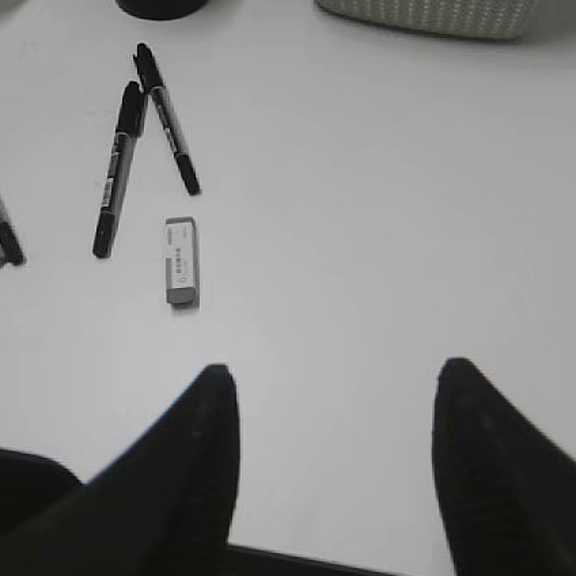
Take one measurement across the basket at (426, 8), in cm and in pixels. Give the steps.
True size ≈ 15.3 cm
Edge pixels: (321, 8), (540, 8)
Apparent size = 540 - 321 = 219 px
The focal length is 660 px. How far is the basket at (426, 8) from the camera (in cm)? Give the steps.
Distance = focal length · true size / apparent size = 660 · 15.3 / 219 = 46.1 cm
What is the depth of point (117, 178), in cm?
40.1
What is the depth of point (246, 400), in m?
0.34
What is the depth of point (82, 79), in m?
0.45
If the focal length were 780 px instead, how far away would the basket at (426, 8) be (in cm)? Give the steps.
Distance = focal length · true size / apparent size = 780 · 15.3 / 219 = 54.5 cm
